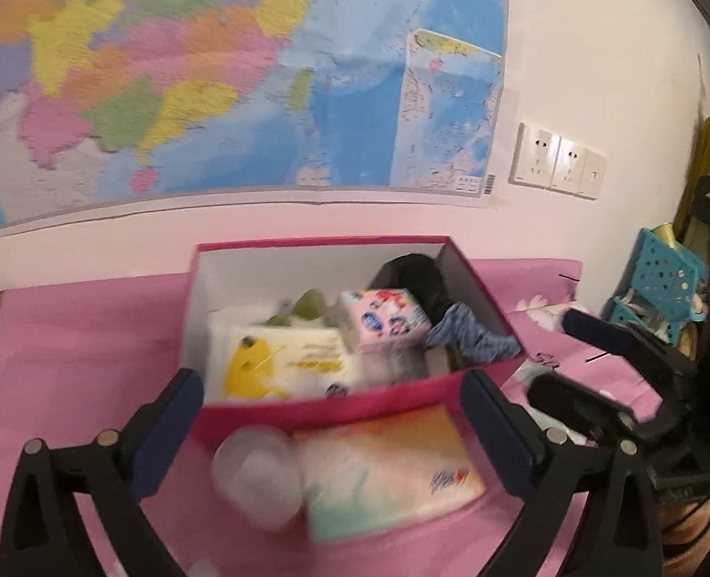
Can you estimate how far point column 532, row 91 is from the floral pack at column 385, row 319 (centimeters)? No need to be exact. Leave out the unit. Answer: 35
Tell me how far into the scene the crumpled blue checked cloth at column 468, row 336 sits, measured from the camera. (Unit: centimeters) No need to be exact. Leave out the unit. Answer: 23
Range to point column 399, row 192 (centimeters)? No need to be exact. Leave out the unit. Answer: 34
Ranking the pink box at column 343, row 406 and the olive plush at column 310, row 306 by distance from the camera, which comes out farther? Answer: olive plush
Quick one: depth of the tissue pack at column 388, row 476 (centimeters)? No need to be exact. Leave out the unit. Answer: 18
Say how far the flat white wipes pack at column 278, row 366 is from the pink cloth at column 83, row 331. (Unit: centimeters) No need to be exact. Leave out the unit. Answer: 29
